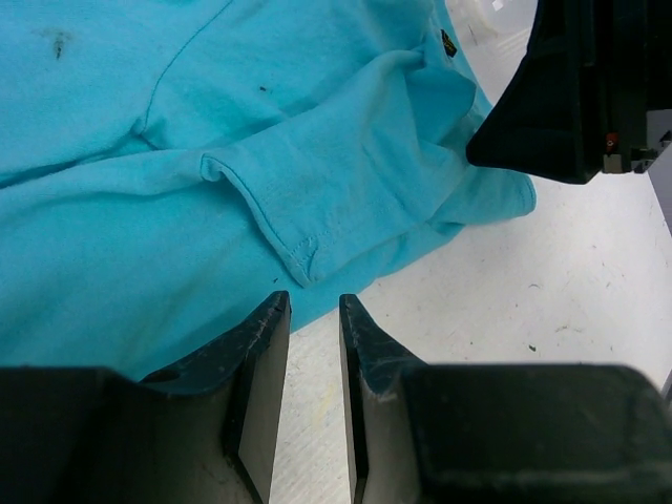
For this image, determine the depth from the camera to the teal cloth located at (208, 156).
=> ~0.154 m
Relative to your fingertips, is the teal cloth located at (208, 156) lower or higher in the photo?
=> higher
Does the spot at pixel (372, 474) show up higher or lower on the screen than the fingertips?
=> lower
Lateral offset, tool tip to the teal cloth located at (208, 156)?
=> left 0.040 m
